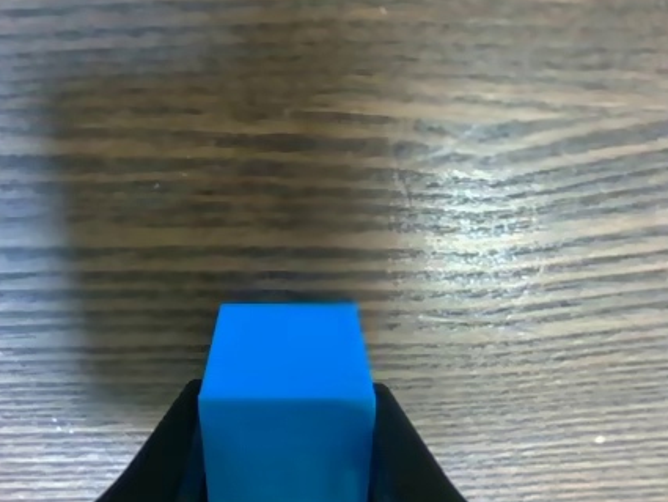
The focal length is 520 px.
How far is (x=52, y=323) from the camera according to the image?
0.307ft

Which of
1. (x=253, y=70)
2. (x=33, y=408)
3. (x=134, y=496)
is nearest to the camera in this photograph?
(x=134, y=496)

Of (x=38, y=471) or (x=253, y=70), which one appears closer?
(x=253, y=70)

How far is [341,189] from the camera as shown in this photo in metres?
0.09

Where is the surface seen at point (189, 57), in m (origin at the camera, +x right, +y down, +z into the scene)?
(-0.022, -0.030, 0.077)

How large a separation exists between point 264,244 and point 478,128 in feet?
0.13

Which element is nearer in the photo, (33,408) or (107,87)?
(107,87)

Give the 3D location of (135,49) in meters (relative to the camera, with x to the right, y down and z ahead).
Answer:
(-0.030, -0.031, 0.076)

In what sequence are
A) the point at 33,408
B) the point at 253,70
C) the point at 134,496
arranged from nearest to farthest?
the point at 134,496
the point at 253,70
the point at 33,408

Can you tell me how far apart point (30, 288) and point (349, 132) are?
2.55 inches

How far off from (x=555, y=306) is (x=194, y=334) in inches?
2.74

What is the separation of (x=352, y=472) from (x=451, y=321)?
36 millimetres

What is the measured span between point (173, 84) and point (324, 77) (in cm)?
2.4

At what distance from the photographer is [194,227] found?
8.9cm

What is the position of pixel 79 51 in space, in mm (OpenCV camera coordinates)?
(-39, -31, 75)

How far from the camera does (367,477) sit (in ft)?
0.26

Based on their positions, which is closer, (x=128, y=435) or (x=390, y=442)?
(x=390, y=442)

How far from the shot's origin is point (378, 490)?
78 millimetres

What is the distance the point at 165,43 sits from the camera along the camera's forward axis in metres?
0.08

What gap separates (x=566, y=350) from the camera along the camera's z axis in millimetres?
106

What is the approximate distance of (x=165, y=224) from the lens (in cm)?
8.8

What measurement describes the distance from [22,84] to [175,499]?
66 millimetres

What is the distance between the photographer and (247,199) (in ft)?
0.29
